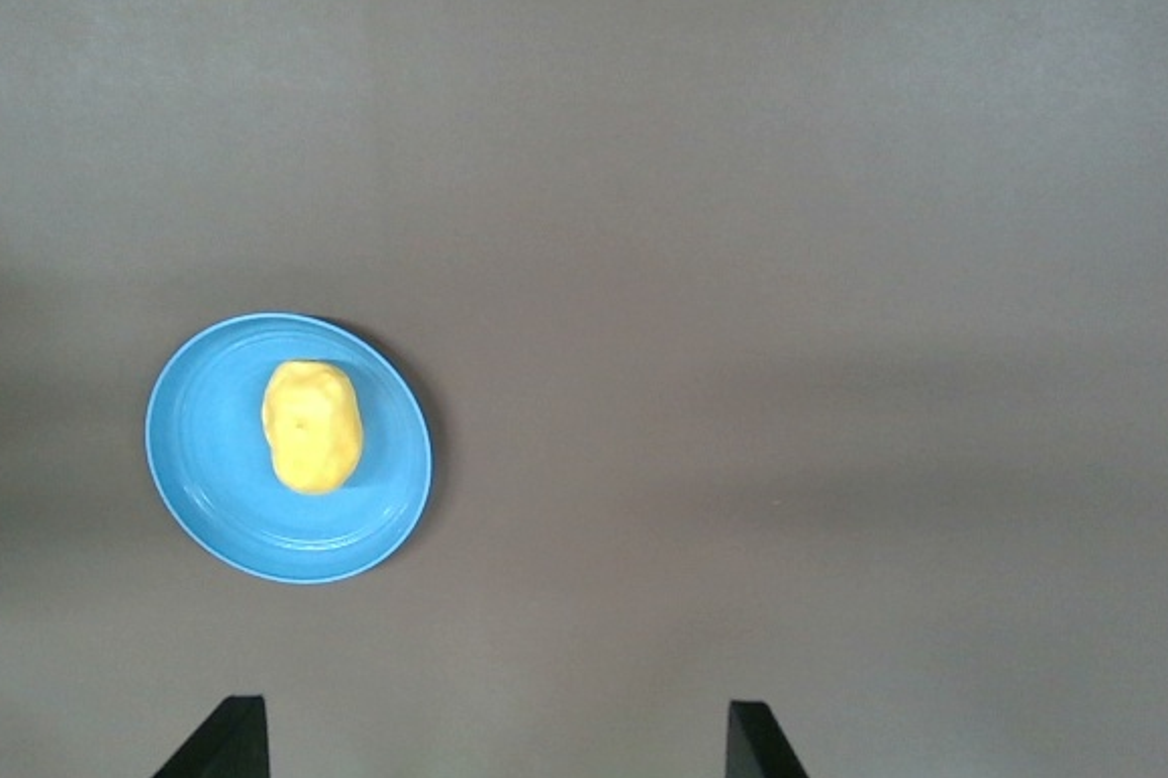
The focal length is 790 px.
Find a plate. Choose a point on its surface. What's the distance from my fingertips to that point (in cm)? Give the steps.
Where the fingertips would meet: at (505, 718), depth: about 16.4 cm
Plate: at (275, 532), depth: about 57.7 cm
Ahead = object depth - fingertip depth = 57.7 - 16.4 = 41.3 cm
Right of the fingertips: about -19.7 cm
Down from the fingertips: about 1.3 cm
Total distance = sqrt(ahead^2 + right^2 + down^2) = sqrt(41.3^2 + (-19.7)^2 + 1.3^2) = 45.8 cm
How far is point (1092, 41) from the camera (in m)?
0.47
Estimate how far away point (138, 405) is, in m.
0.56
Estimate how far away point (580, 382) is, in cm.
54.2
